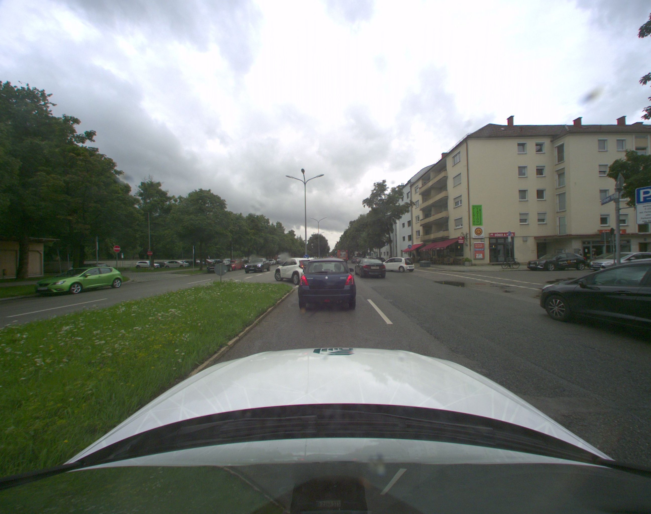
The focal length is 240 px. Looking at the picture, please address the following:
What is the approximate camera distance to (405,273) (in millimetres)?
21639

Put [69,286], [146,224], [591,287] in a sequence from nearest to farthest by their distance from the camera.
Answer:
[591,287] < [69,286] < [146,224]

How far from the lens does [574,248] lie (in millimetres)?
26454

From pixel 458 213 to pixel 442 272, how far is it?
1393 cm

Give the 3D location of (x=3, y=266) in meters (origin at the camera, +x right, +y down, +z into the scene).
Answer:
(-29.44, 1.02, 21.94)

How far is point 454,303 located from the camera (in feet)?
25.5

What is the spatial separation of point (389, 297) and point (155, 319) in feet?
23.0

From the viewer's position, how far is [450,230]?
33.1m

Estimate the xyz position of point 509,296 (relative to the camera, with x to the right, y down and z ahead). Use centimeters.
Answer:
(689, 154, 936)

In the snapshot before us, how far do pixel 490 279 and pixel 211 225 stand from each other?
30.6 m

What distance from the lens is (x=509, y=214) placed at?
2822 centimetres

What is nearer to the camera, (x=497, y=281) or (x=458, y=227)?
(x=497, y=281)

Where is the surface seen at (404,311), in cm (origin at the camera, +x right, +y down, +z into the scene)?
(207, 152, 673)

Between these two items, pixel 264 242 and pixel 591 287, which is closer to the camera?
pixel 591 287

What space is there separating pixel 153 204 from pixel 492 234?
148ft

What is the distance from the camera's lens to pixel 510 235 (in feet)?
75.0

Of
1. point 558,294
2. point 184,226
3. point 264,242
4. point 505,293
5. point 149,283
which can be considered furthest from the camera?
point 264,242

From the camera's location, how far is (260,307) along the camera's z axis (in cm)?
625

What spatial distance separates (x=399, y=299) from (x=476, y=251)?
24.3 meters

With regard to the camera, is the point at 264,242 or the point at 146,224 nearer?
the point at 146,224

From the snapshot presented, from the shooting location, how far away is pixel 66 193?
670 inches

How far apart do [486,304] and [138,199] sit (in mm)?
22258

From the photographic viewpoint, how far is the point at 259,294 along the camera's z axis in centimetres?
788
